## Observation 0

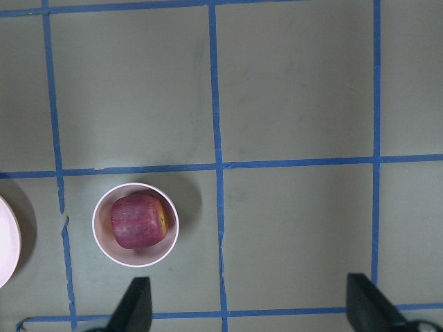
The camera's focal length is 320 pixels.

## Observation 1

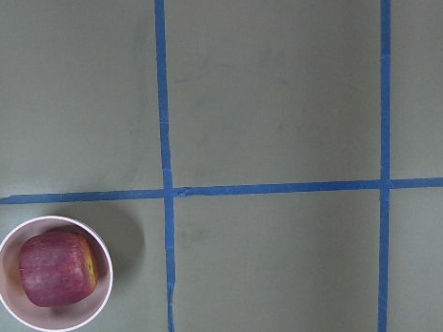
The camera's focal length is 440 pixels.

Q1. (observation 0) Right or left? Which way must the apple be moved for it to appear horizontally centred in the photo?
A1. right

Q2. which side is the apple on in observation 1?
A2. left

